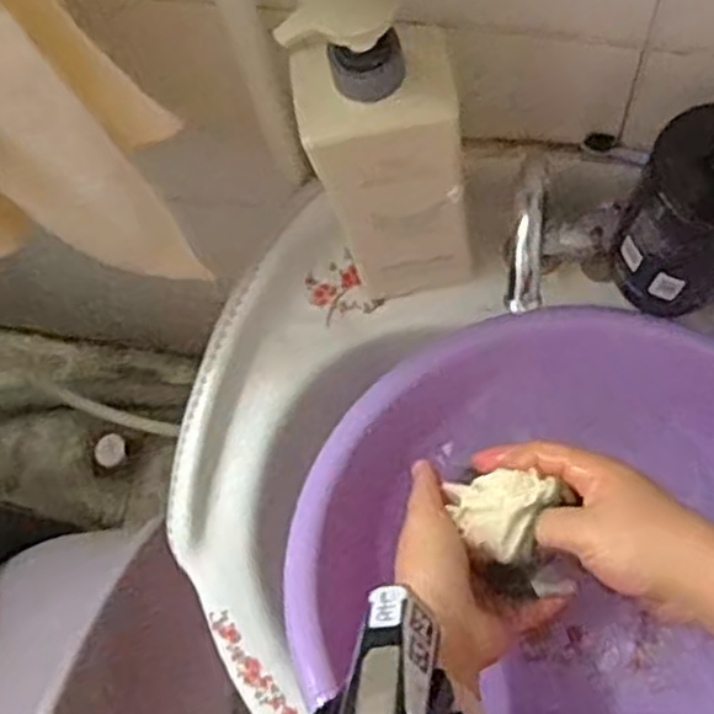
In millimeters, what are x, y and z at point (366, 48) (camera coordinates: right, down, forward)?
(4, -140, 391)

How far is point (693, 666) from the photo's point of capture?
1.766 ft

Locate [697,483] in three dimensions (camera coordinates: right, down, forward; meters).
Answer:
(0.233, 0.086, 0.590)

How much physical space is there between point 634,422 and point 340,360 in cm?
20.7

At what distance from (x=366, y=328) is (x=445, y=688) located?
28.9 centimetres

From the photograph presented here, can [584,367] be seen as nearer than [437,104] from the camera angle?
No

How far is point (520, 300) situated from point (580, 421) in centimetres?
21.2

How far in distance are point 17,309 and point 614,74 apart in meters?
1.162

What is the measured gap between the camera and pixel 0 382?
4.577ft

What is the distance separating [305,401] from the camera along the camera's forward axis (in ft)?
1.990

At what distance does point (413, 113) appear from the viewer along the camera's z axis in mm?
420

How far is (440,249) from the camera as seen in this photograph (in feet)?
1.745

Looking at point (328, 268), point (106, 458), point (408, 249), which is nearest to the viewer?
point (408, 249)

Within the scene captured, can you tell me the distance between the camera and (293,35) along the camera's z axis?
1.207ft

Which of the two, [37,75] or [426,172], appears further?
[426,172]

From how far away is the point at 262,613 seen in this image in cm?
56.7

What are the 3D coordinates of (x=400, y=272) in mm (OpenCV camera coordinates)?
(29, -55, 566)

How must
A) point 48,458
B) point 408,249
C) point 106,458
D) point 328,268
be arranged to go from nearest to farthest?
1. point 408,249
2. point 328,268
3. point 106,458
4. point 48,458

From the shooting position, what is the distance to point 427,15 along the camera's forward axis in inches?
18.63

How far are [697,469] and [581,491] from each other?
0.582ft

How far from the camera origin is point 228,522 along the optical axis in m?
0.575

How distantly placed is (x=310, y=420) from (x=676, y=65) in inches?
12.80

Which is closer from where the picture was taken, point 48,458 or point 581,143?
point 581,143
